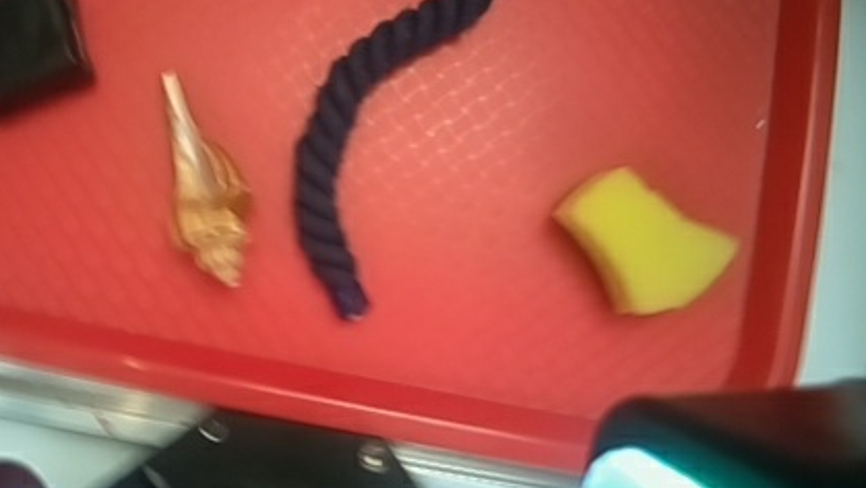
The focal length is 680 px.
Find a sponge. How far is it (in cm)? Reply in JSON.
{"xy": [656, 259], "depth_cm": 23.5}
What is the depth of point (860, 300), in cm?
27.0
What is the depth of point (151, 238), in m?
0.266
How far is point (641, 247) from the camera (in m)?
0.235
